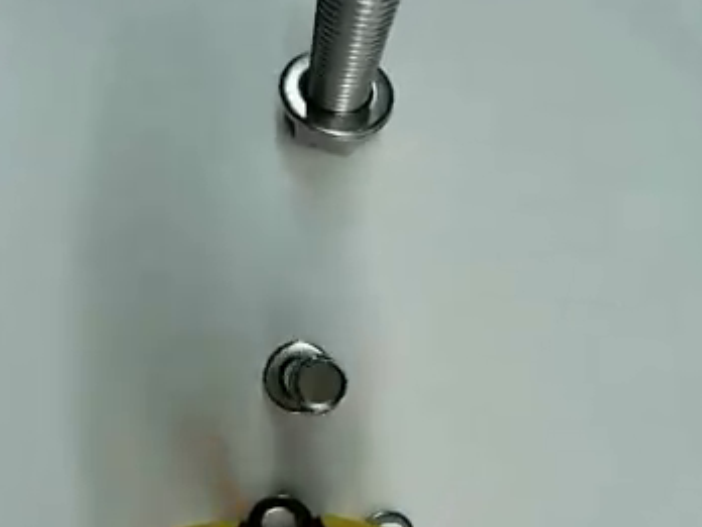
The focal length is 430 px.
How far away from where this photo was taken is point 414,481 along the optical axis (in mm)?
123

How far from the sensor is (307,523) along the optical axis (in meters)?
0.110

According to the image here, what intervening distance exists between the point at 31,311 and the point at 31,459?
52 millimetres

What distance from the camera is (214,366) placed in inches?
4.74

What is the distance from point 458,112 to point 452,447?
0.123 m

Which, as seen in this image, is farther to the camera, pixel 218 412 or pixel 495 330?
pixel 495 330

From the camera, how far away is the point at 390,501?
0.393ft

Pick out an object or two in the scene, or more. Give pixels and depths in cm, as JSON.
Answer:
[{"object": "threaded steel stud", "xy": [354, 29], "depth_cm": 9.5}, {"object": "round base flange", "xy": [335, 108], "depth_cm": 12.6}, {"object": "white table", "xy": [95, 255], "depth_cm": 12.2}, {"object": "small steel washer", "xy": [281, 523], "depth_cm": 10.9}]

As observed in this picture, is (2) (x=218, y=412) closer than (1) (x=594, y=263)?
Yes

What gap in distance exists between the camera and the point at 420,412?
128 millimetres

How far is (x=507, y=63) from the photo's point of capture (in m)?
0.174

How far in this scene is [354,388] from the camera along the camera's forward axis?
0.415ft

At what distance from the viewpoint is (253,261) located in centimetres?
13.0

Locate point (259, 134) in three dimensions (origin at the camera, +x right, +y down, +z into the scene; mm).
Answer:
(-30, -46, 142)

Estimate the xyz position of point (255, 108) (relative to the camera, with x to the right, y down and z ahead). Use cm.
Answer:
(-3.2, -5.7, 14.4)

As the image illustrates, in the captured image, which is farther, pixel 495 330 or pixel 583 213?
pixel 583 213

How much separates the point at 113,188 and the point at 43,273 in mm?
39

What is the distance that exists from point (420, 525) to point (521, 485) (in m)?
0.040
